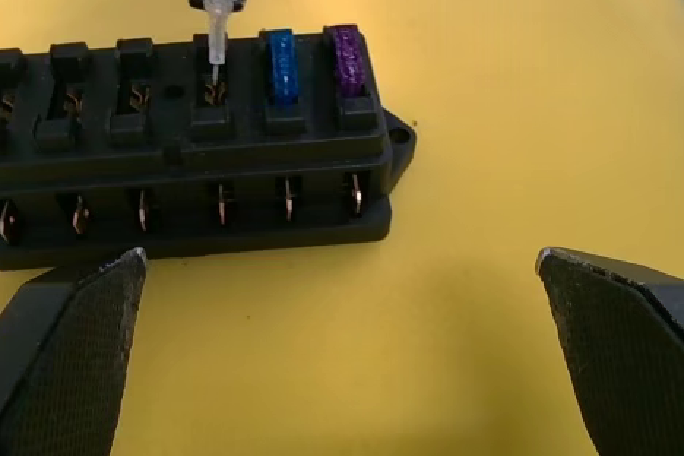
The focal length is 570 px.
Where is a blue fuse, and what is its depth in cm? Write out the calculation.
Position in the image: (284, 72)
Endpoints: (281, 29), (286, 105)
Size in the image = sqrt((286 - 281)^2 + (105 - 29)^2) = 76 px
Physical size: about 1.5 cm
Distance = focal length * physical size / size in the image = 570 * 1.5 / 76 = 11.2 cm
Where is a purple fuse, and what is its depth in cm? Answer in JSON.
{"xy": [350, 60], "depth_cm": 11.8}
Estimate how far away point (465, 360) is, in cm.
11.0
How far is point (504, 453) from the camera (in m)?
0.097
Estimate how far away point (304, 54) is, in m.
0.121
